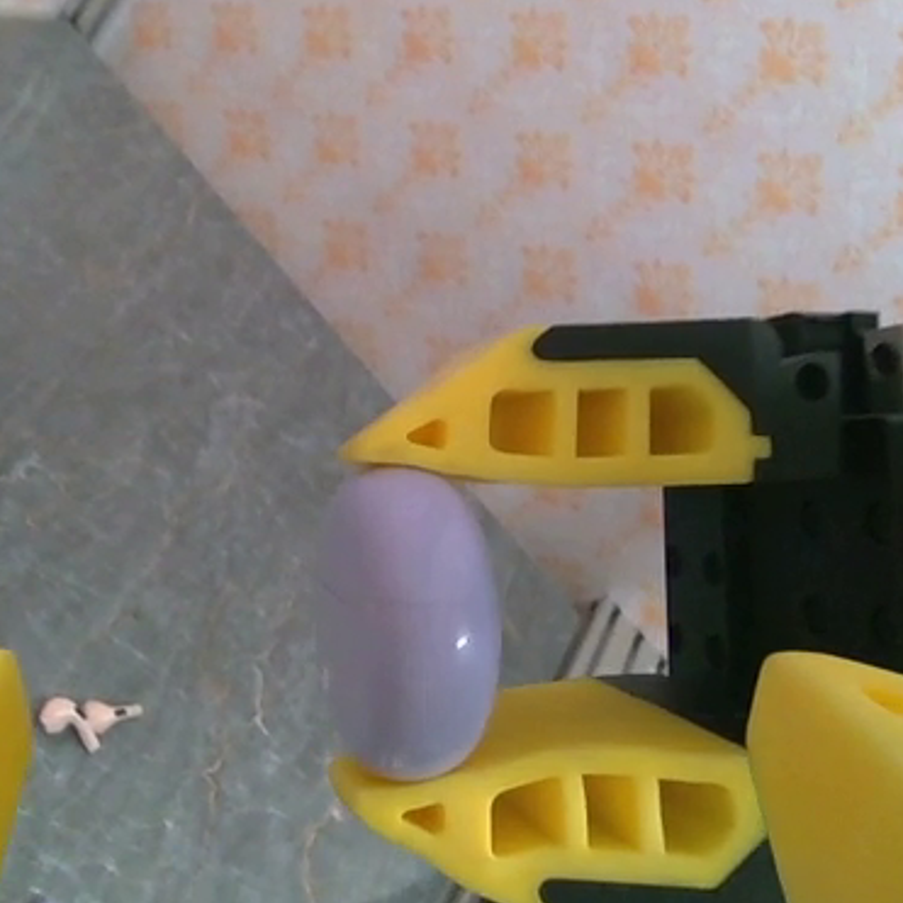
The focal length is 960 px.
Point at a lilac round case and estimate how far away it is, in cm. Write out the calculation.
Pixel: (405, 582)
Endpoints: (410, 470), (410, 780)
Span in pixels = 780 - 470 = 310 px
Physical span ≈ 4.5 cm
Depth = focal length · physical span / span in pixels = 960 · 4.5 / 310 = 13.9 cm
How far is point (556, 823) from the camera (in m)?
0.144
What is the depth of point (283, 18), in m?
0.843
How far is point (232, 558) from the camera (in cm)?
58.9
